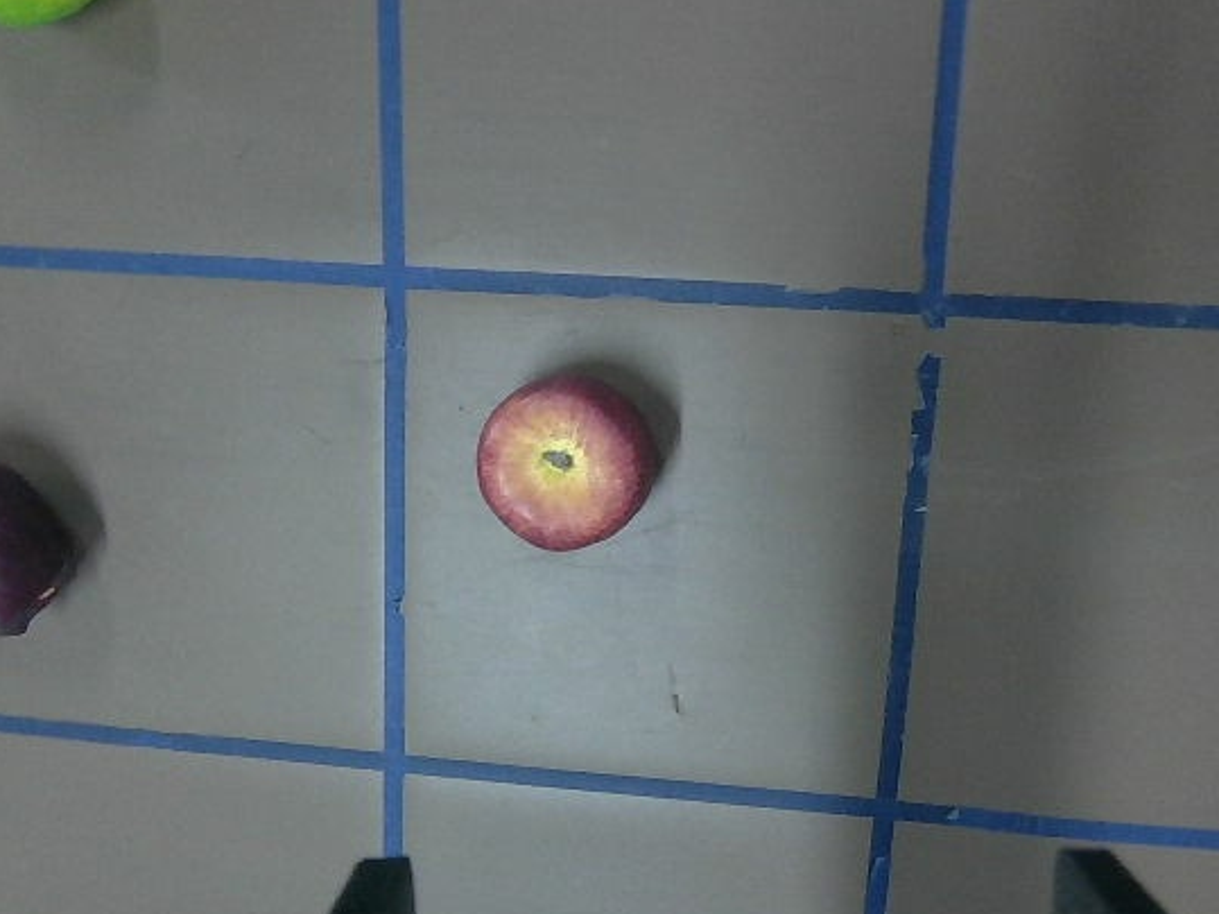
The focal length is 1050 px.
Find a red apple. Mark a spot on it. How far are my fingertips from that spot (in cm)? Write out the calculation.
Where the fingertips would meet: pixel (727, 875), depth ≈ 16.0 cm
Red apple: pixel (566, 449), depth ≈ 36.8 cm
Forward = object depth - fingertip depth = 36.8 - 16.0 = 20.8 cm
Right of the fingertips ≈ -4.0 cm
Down from the fingertips ≈ -7.5 cm
Total distance = √(forward² + right² + down²) = √(20.8² + (-4.0)² + (-7.5)²) = 22.5 cm
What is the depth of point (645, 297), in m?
0.402
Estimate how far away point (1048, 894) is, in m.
0.484
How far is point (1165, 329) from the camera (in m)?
0.409
